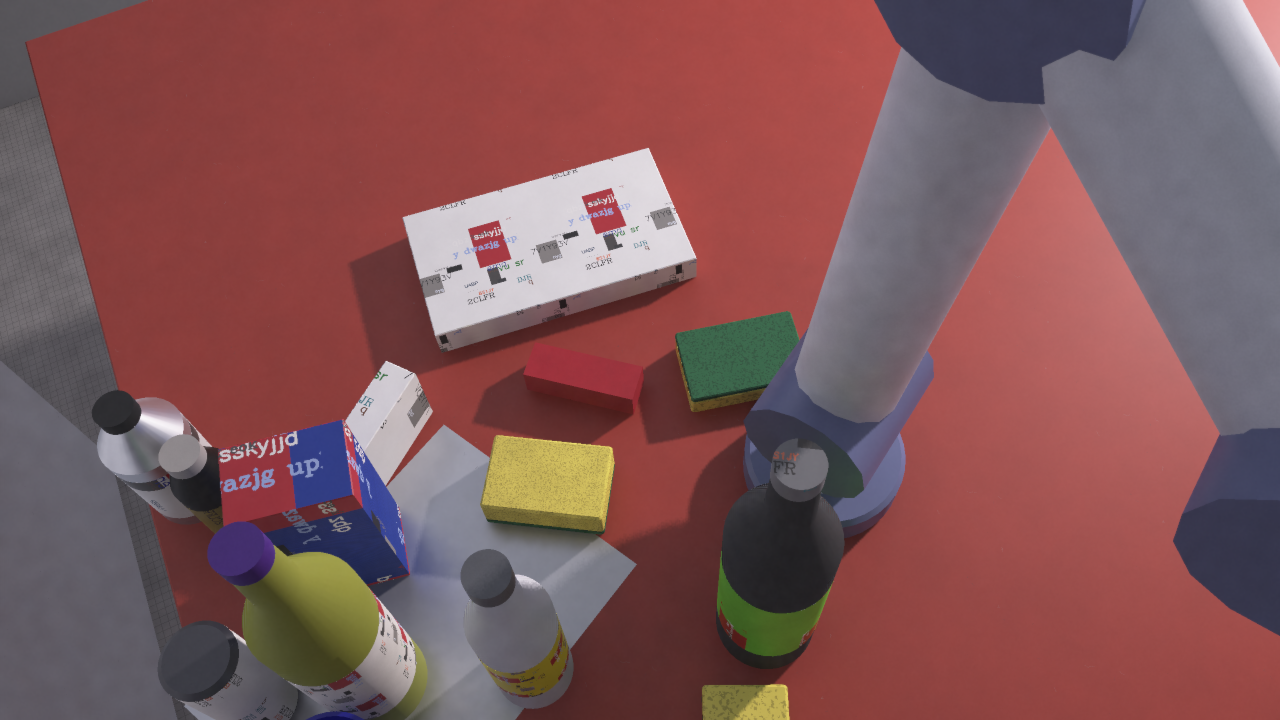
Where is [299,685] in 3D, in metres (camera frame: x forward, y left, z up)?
(0.684, 0.215, -0.205)

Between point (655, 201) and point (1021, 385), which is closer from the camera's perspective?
point (1021, 385)

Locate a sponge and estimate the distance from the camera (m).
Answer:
[548, 484], 0.867 m

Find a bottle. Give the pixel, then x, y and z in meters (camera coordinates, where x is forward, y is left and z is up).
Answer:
(320, 626), at (0.638, 0.188, -0.157)

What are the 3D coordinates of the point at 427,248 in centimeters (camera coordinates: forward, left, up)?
(99.0, 19.4, 10.2)

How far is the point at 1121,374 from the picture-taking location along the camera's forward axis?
93.6cm

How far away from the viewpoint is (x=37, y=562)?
1.40 metres

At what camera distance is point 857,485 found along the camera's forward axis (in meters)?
0.76

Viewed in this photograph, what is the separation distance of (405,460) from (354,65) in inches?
18.44

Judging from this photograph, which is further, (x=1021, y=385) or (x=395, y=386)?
(x=1021, y=385)

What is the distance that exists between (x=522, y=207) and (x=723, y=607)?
0.43 meters

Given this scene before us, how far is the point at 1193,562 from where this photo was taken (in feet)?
1.38

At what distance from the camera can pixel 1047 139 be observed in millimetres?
1064

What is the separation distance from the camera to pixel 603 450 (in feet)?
2.89

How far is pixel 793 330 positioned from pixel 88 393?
1494 mm

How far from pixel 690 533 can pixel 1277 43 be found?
0.81m

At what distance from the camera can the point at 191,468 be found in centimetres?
78.0

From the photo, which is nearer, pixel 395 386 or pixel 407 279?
pixel 395 386

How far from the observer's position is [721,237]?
1022 mm
